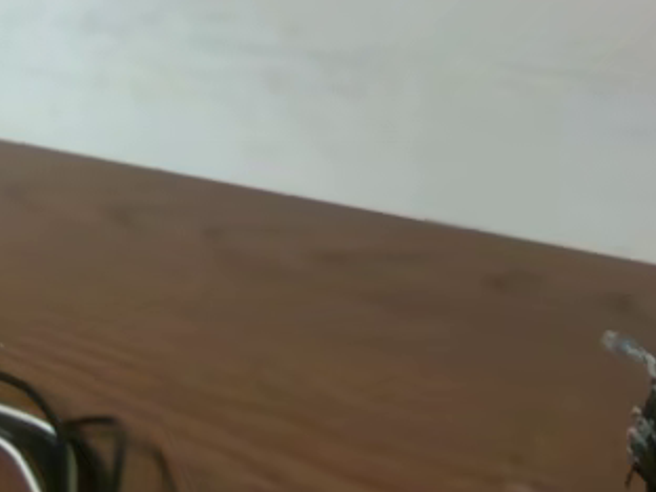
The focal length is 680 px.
10 inches: is the point at (55, 257) farther than that from the camera?
A: No
B: Yes
B
depth of the point at (59, 62)
A: 26 inches
B: 39 inches
A
How much distance separates the camera from the point at (209, 247)?
A: 22 inches
B: 13 inches
A
Tell me the distance from the viewpoint to the point at (337, 101).
A: 49 inches
B: 24 inches
B
is the point at (425, 45) closer than 10 inches to the camera
A: Yes
B: No
B
